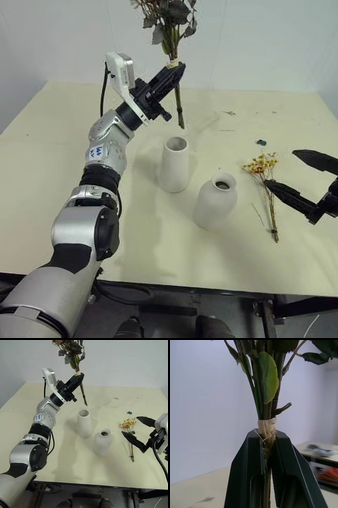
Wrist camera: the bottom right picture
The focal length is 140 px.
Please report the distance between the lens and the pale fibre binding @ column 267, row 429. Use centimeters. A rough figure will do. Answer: 8cm
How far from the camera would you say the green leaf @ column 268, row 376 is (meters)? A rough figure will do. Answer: 0.07m
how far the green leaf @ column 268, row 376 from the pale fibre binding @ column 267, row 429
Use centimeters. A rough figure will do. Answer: 3cm
